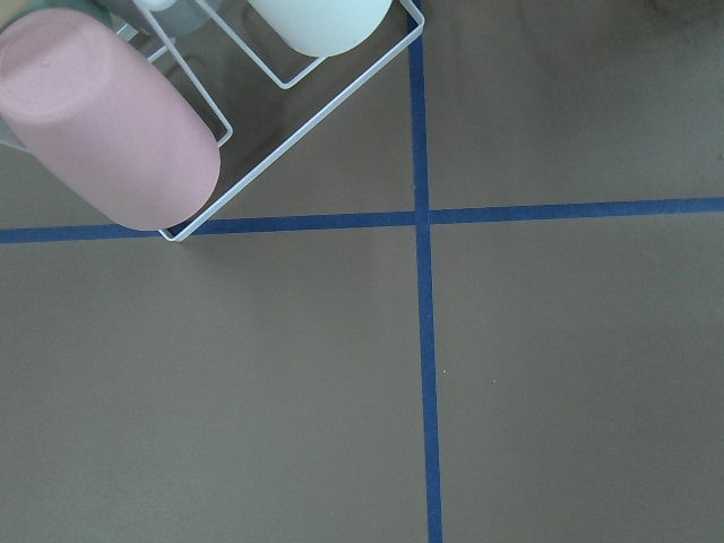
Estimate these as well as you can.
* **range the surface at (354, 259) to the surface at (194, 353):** 13 centimetres
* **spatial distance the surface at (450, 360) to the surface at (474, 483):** 9 centimetres
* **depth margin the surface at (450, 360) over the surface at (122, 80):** 14 centimetres
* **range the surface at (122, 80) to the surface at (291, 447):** 25 centimetres
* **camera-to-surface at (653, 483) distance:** 36 centimetres
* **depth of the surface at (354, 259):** 36 centimetres
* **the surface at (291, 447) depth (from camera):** 37 centimetres
